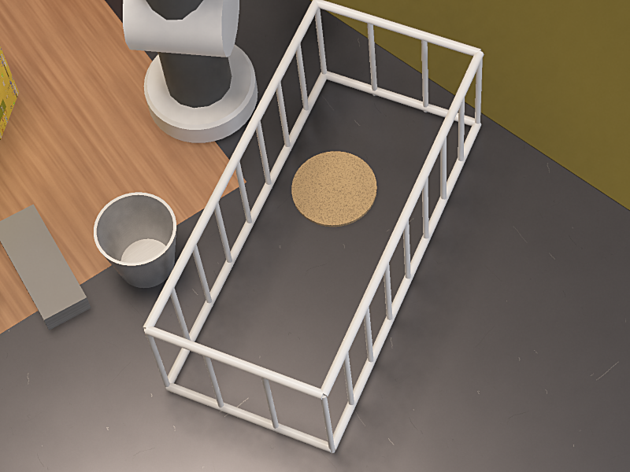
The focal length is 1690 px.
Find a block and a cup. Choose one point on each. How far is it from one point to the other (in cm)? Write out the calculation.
Block: at (42, 267), depth ~ 175.4 cm
Cup: at (138, 237), depth ~ 178.2 cm
Gap in the image plane ~ 10.1 cm
Depth gap = 178.2 - 175.4 = 2.8 cm
Straight-line distance = sqrt(gap in the image plane**2 + depth gap**2) = sqrt(10.1**2 + 2.8**2) = 10.5 cm
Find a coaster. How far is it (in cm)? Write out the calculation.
Position in the image: (334, 189)
Edges: (292, 193), (375, 184)
Size in the image = sqrt((375 - 292)**2 + (193 - 184)**2) = 83 px
True size ~ 8.9 cm
Distance = focal length * true size / size in the image = 1690 * 8.9 / 83 = 181.2 cm
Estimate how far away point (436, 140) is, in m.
1.66
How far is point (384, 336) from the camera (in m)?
1.71
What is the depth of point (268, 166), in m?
1.77
